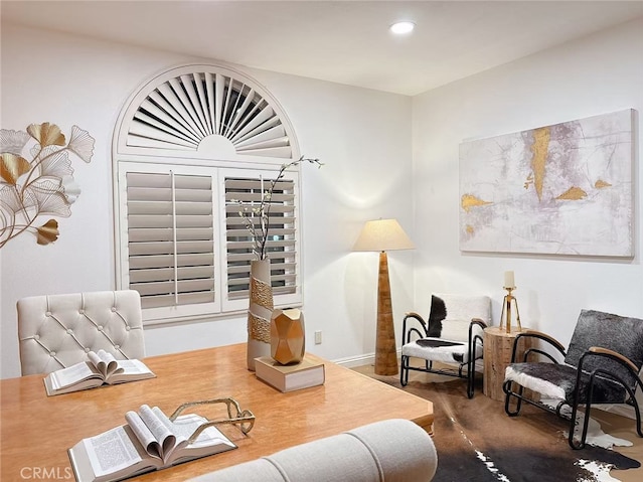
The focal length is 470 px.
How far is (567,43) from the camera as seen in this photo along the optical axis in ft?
11.3

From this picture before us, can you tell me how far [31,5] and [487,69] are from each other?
11.0 ft

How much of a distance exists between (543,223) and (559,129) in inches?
27.8

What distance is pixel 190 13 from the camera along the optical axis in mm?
2860

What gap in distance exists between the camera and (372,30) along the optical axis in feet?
10.4

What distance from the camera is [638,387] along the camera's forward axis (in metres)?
3.01

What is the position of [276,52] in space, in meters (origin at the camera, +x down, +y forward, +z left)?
(-1.42, 3.55, 0.34)

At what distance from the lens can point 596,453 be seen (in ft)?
8.70

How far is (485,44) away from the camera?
3.47 metres

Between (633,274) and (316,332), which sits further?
(316,332)

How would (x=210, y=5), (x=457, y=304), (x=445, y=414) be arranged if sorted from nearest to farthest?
1. (x=210, y=5)
2. (x=445, y=414)
3. (x=457, y=304)

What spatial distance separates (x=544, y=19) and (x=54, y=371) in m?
3.40

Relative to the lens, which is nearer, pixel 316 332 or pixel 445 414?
pixel 445 414

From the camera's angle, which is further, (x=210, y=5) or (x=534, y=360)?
(x=534, y=360)

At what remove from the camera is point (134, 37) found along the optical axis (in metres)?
3.23

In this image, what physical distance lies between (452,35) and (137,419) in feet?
10.4

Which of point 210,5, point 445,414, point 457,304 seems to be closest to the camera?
point 210,5

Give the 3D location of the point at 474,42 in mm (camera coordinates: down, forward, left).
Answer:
(-1445, 3426, -1115)

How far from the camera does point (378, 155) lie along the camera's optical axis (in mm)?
4585

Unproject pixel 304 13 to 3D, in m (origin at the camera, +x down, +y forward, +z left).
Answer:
(-1.40, 2.90, 0.11)

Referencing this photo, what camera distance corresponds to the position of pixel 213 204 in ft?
12.0

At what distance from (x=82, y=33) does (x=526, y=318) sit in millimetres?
3862

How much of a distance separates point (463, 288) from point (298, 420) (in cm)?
333
